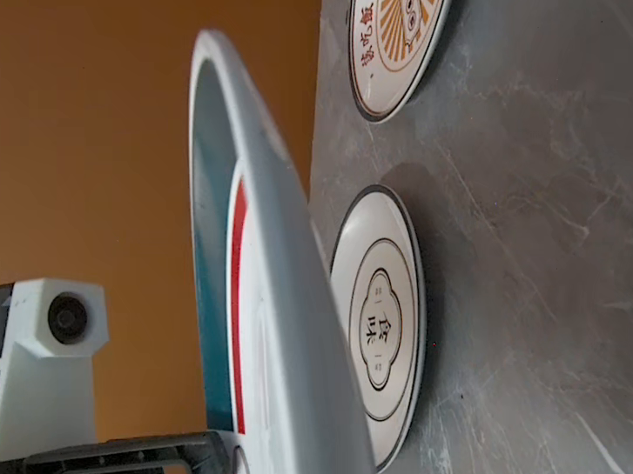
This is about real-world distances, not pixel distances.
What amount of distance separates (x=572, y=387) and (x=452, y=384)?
0.10m

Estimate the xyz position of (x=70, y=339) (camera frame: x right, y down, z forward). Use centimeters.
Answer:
(-10.6, 4.3, 26.6)

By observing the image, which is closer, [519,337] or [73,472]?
[73,472]

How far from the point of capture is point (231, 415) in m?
0.21

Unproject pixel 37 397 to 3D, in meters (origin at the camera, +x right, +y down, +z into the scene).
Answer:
(-0.114, 0.063, 0.249)

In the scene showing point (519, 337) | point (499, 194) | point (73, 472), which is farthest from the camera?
point (499, 194)

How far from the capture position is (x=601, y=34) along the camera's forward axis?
223 millimetres

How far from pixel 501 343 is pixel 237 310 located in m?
0.14

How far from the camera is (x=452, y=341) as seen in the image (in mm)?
312

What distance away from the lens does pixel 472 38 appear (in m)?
0.32

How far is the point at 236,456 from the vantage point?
0.669ft

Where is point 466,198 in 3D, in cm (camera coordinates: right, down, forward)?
(8.2, -1.9, 31.4)

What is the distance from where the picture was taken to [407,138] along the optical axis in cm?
39.8

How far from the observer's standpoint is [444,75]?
1.151 feet

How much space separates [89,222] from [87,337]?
1.293 feet

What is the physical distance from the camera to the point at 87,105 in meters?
0.64

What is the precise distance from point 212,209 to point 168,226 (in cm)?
49.4

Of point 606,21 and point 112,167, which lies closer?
point 606,21

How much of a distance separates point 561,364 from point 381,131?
0.836ft

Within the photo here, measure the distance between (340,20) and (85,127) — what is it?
280 millimetres

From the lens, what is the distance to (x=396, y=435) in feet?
1.15

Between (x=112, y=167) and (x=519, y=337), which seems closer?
(x=519, y=337)

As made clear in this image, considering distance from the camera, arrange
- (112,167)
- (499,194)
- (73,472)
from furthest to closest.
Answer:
1. (112,167)
2. (499,194)
3. (73,472)
